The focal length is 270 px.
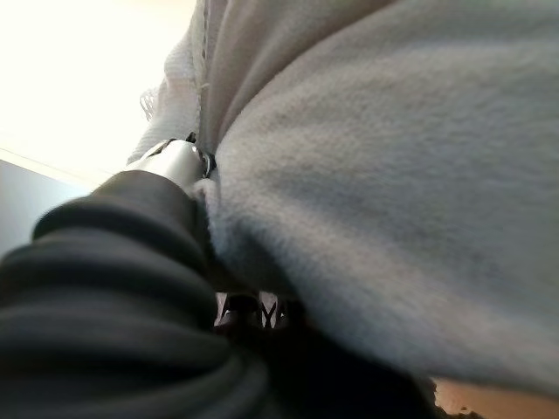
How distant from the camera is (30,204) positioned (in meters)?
0.74

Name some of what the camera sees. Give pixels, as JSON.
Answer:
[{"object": "cushion", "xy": [393, 175]}]
